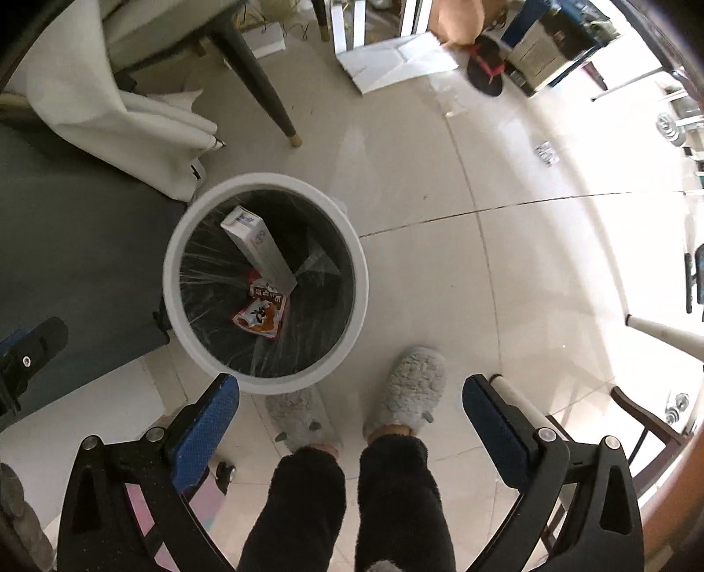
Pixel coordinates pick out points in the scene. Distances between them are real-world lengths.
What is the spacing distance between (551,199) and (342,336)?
1.949 ft

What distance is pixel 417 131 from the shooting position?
481 mm

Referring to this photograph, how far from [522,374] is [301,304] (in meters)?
0.546

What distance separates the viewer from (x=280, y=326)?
43.7 centimetres

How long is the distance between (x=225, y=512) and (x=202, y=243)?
3.258 ft

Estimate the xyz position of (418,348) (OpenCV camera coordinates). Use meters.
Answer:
(0.144, 0.108, 0.552)

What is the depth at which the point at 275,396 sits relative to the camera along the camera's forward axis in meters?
0.539

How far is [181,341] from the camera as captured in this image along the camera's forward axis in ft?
0.958

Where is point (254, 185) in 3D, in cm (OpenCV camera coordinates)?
(-10.5, -12.3, 26.6)

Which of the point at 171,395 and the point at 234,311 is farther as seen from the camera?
the point at 171,395

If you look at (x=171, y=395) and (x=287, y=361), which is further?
(x=171, y=395)

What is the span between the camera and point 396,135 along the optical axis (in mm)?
486

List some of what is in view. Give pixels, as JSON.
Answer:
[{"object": "bin", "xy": [265, 282]}]

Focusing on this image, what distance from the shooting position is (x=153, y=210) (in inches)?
16.24

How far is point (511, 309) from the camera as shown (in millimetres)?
527

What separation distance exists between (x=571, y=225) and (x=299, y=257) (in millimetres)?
654

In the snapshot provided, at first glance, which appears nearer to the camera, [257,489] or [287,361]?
[287,361]

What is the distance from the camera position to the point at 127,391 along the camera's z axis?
16.37 inches
